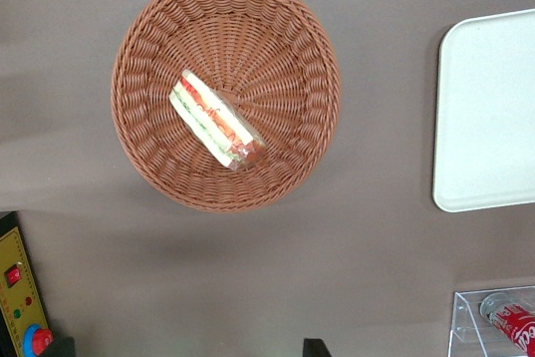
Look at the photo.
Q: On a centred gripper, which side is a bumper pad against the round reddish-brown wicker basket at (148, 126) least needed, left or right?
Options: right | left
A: right
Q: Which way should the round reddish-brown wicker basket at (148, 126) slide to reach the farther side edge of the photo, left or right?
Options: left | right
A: right
